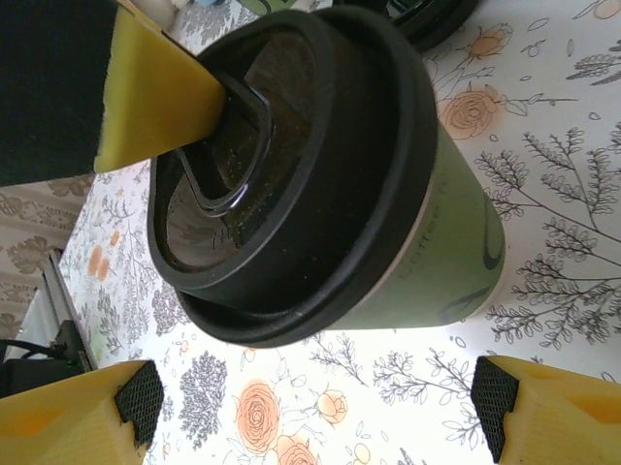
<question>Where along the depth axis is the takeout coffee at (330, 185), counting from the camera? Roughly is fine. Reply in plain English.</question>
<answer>The depth of the takeout coffee at (330, 185) is 7cm.</answer>
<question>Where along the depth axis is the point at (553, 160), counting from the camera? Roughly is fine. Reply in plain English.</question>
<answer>The depth of the point at (553, 160) is 15cm.</answer>
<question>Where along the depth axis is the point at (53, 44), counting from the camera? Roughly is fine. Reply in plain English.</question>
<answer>The depth of the point at (53, 44) is 7cm.</answer>
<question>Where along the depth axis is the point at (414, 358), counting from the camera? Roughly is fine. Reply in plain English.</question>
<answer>The depth of the point at (414, 358) is 17cm.</answer>
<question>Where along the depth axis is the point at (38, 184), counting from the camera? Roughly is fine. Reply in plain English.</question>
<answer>The depth of the point at (38, 184) is 60cm.</answer>
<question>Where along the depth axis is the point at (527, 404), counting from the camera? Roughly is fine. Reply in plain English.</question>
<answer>The depth of the point at (527, 404) is 7cm.</answer>
